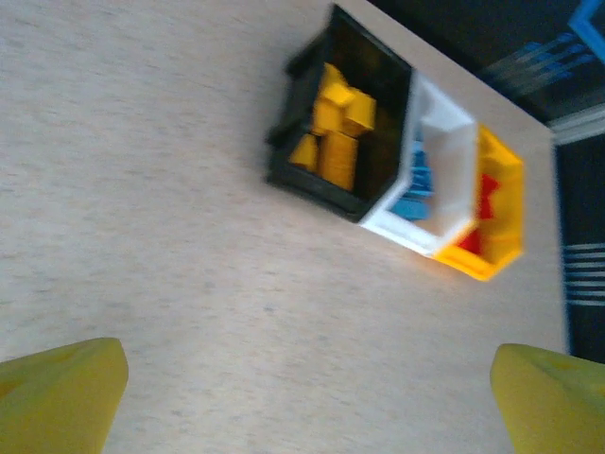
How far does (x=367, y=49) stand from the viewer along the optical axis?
0.382 m

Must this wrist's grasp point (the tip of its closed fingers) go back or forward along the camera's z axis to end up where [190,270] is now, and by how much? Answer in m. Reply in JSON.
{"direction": "forward", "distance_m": 0.225}

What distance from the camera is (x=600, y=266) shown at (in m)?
0.701

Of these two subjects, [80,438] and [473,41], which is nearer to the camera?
[80,438]

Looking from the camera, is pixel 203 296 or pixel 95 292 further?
pixel 203 296

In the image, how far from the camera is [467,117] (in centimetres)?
45.5

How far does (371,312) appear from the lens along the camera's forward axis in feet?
1.401

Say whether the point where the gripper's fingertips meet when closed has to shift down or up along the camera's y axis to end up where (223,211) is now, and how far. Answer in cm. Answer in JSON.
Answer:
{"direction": "up", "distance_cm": 4.8}

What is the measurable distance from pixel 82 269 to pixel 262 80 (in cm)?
24.9

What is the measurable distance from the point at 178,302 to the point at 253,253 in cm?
8.3

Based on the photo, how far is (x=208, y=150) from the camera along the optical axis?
34.2cm

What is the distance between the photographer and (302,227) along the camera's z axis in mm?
390

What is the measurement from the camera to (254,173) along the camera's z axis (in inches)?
14.41

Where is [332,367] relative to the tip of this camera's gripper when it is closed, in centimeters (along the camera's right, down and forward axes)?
(3.0, 11.4, 29.3)

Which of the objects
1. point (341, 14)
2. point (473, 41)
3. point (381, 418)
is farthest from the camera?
point (473, 41)

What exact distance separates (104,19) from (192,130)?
0.112m

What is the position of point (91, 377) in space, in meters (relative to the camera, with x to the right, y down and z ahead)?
(-0.047, 0.033, 0.080)

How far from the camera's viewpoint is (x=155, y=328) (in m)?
0.295

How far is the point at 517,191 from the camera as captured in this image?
50.9 centimetres

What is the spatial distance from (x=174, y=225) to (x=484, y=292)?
470 mm

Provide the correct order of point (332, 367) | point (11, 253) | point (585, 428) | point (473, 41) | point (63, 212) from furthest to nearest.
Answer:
point (473, 41) → point (332, 367) → point (63, 212) → point (11, 253) → point (585, 428)

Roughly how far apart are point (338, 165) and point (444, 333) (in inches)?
10.91

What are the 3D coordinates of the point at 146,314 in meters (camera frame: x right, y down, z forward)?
(-0.124, 0.070, 0.293)

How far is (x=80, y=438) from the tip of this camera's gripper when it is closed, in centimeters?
5.2

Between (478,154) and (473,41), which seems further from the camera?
(473,41)

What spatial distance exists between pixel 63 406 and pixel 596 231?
0.900 m

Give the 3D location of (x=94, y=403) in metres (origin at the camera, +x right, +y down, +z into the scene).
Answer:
(-0.047, 0.039, 0.081)
